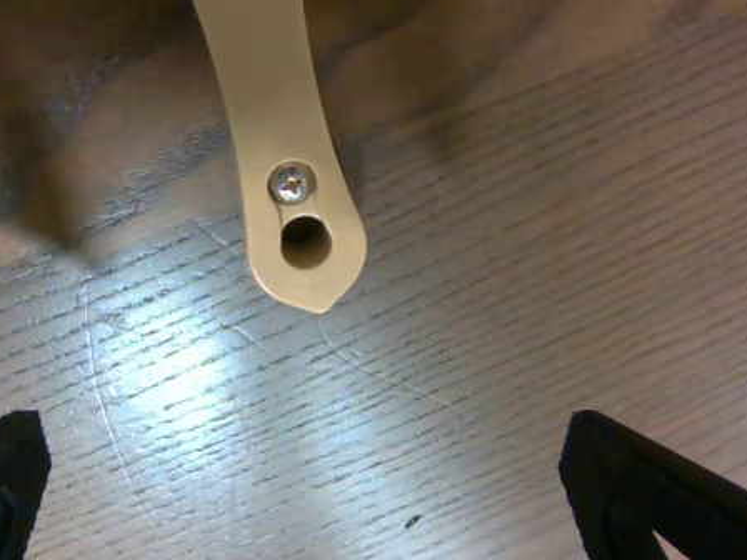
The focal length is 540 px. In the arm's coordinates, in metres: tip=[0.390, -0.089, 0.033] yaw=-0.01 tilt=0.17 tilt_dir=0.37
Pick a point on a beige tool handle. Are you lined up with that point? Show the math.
Beige tool handle: at (307, 245)
Spot straight below the gripper: (272, 335)
Offset right in the image ≈ 0.007 m
Offset up in the image ≈ 0.028 m
Image right, in the arm's axes = (cos(yaw), sin(yaw)) = (cos(-0.01), sin(-0.01)) = (1.000, -0.010)
Image up, in the arm's axes = (-sin(yaw), cos(yaw)) = (0.010, 1.000)
Move = offset right * image right + offset up * image up = 0.007 * (1.000, -0.010) + 0.028 * (0.010, 1.000) = (0.007, 0.028) m
New position = tip + move = (0.390, -0.089) + (0.007, 0.028) = (0.397, -0.061) m
Length of the move = sqrt(0.007^2 + 0.028^2) = 0.029 m
Lined up (within 0.02 m)? 0.029 >= 0.02, so no
